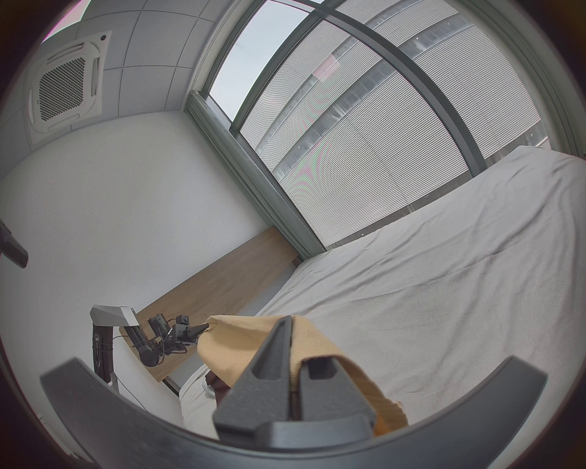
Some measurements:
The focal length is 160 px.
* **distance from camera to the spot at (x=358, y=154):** 1.04 metres
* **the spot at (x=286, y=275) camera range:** 1.42 metres
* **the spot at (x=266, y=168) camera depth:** 1.55 metres
